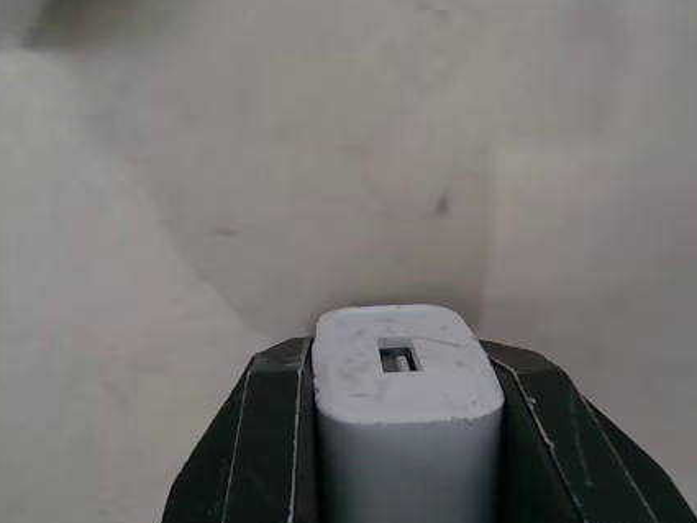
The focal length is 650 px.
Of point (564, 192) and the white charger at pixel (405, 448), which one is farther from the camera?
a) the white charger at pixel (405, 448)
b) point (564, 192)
b) point (564, 192)
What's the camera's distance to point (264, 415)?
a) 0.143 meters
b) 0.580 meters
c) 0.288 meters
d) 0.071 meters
d) 0.071 meters
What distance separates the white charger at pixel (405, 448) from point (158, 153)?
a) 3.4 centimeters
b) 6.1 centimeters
b) 6.1 centimeters
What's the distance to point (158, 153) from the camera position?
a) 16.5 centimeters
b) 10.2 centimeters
b) 10.2 centimeters
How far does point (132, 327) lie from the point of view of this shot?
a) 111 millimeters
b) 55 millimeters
a) 111 millimeters
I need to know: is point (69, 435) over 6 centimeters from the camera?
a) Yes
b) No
a) Yes
